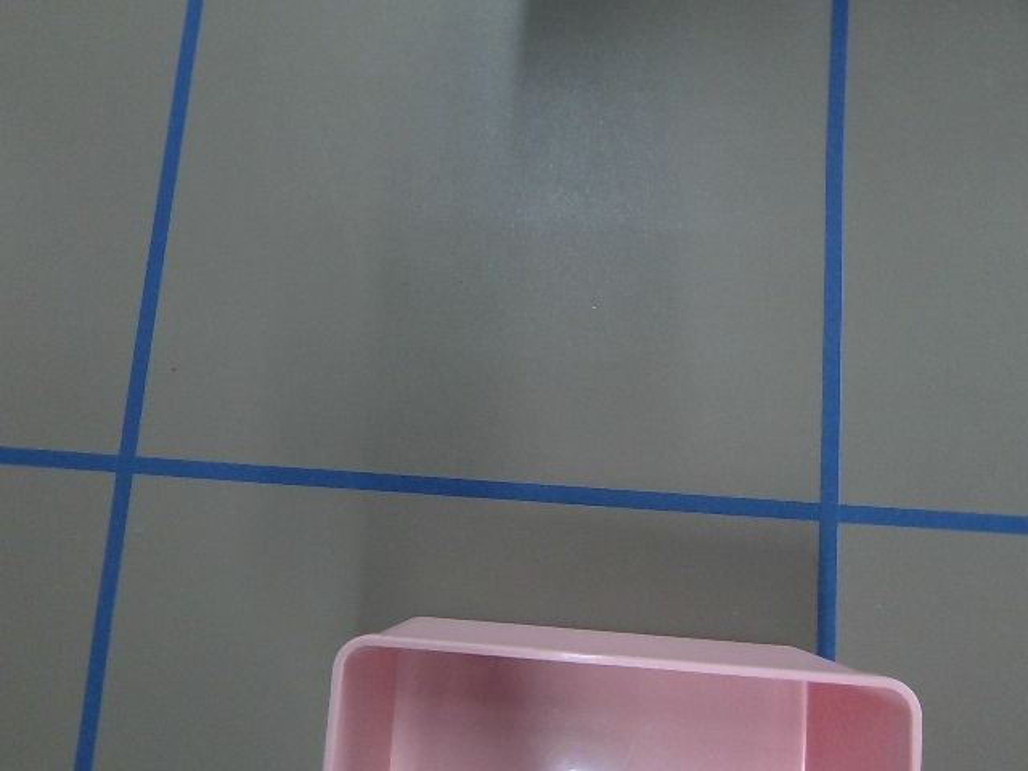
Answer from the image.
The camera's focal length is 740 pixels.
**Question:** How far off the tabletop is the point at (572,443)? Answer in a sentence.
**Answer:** It's 0 mm up.

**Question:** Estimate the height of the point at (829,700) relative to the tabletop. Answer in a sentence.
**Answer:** It's 23 mm up.

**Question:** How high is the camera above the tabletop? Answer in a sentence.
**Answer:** It's 429 mm up.

